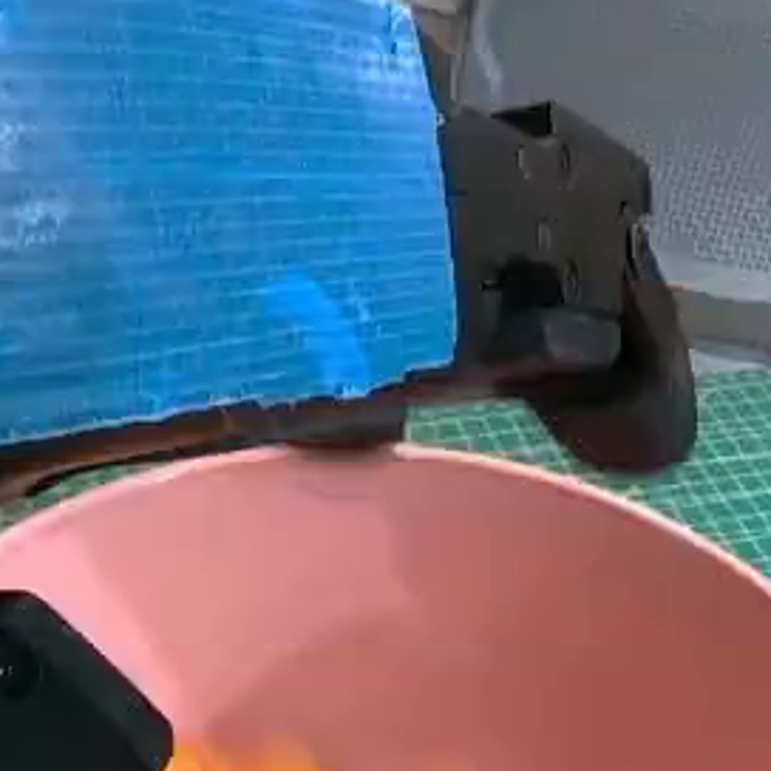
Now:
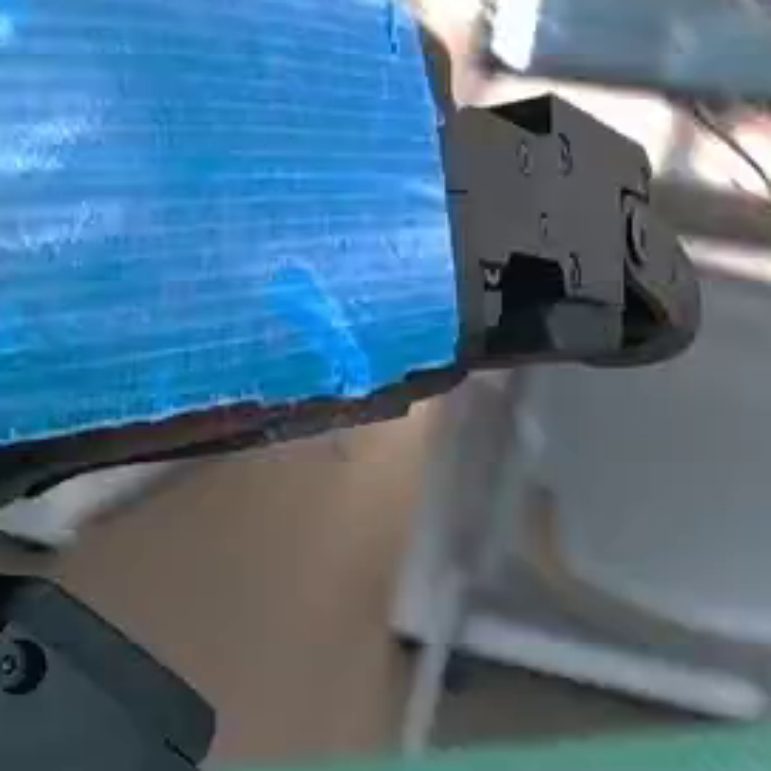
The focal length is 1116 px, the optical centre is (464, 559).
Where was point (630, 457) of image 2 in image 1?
[609, 86]
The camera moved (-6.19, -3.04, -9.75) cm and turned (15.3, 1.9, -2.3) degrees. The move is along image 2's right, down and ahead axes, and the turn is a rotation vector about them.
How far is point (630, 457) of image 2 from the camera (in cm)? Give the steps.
In image 1: (609, 86)
Lens distortion: small
Corrected for the turn = (609, 86) rotated by (-15.3, -1.9, 2.3) degrees = (574, 415)
Disparity in x = 574 - 630 = -56 px
Pixels from centre = 574 - 464 = 110 px
Depth = (focal length * move right - pixels from centre * move ahead) / disparity = (1116 * (-6.19) - 110 * (-9.75)) / (-56) = (-6908.04 - (-1072.5)) / (-56) = -5835.54 / (-56) = 104.2 cm
